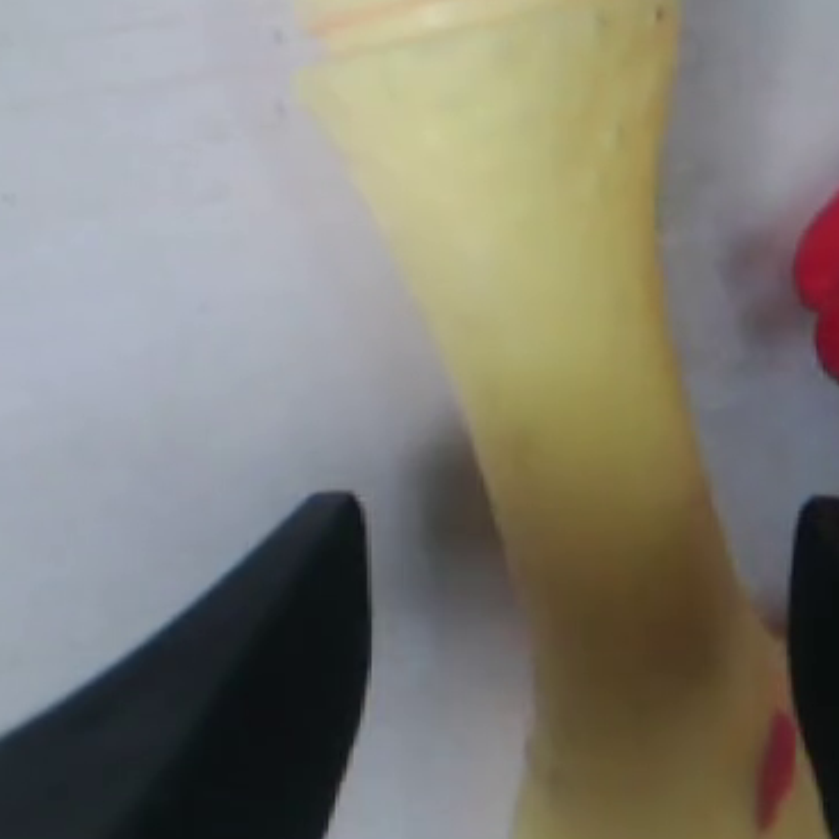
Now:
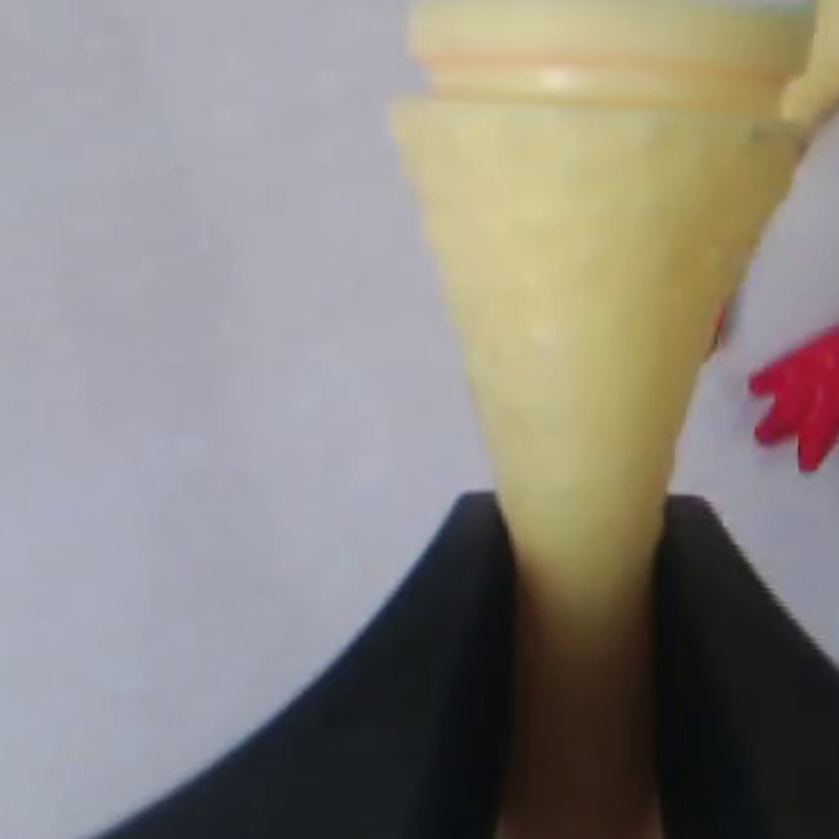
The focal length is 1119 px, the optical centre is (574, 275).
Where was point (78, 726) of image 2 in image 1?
out of view
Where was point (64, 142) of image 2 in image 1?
out of view
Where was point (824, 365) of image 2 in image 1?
out of view
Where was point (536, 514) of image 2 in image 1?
moved
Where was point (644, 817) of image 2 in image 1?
moved
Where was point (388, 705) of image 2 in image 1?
on the gripper
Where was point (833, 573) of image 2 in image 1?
out of view
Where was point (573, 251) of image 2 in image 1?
moved
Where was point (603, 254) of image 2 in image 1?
moved
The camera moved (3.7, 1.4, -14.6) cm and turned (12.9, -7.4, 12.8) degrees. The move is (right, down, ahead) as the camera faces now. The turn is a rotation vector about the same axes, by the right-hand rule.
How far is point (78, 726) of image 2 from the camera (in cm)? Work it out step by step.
In image 1: out of view, so can't triangulate
Depth by eye ≈ 25.9 cm
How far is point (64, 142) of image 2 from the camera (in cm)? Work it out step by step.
In image 1: out of view, so can't triangulate
Depth by eye ≈ 27.5 cm
